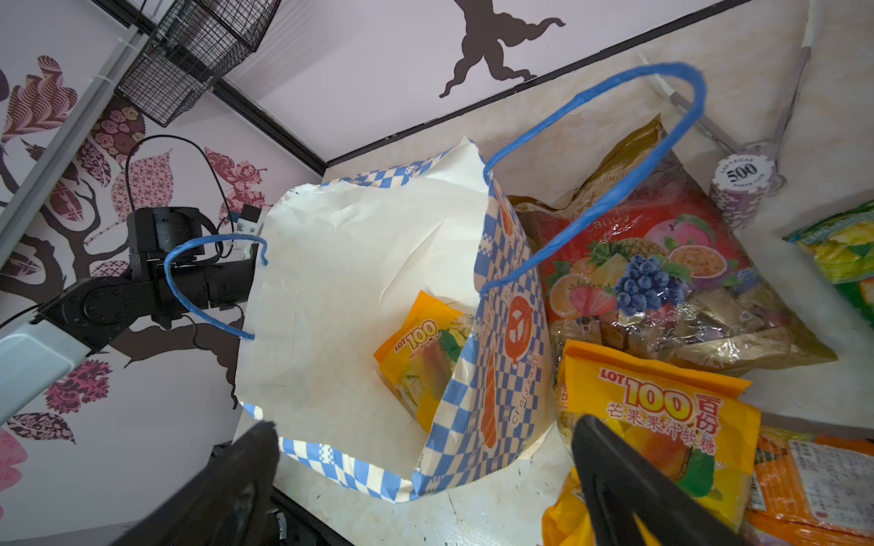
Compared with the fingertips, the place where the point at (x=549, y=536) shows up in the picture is lower.
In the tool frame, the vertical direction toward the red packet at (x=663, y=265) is down.
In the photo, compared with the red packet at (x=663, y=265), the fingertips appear lower.
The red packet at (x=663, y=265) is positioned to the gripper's right.
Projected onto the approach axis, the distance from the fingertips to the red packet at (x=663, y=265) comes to 188 millimetres.
